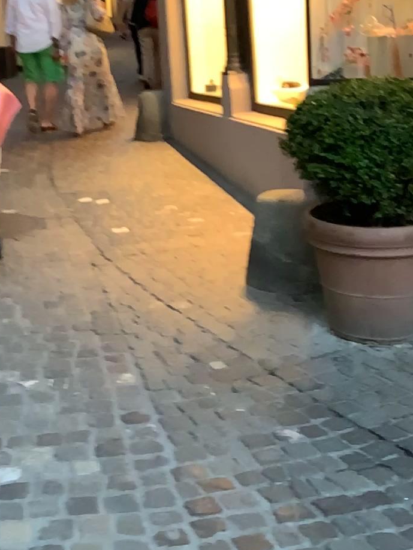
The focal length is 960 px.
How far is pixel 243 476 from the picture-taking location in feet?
9.31

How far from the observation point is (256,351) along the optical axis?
3824 mm

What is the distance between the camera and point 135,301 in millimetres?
4458

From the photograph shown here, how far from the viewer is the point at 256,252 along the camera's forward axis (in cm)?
469

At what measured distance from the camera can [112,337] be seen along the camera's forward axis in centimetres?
401

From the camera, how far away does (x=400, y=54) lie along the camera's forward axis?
13.8 ft

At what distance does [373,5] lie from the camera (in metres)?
4.25

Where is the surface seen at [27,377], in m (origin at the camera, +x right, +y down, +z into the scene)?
(-0.67, 0.38, 3.57)

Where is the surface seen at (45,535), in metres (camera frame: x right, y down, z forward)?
(-0.41, 0.66, 2.51)

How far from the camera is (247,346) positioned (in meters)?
3.88

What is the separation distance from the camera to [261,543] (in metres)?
2.49
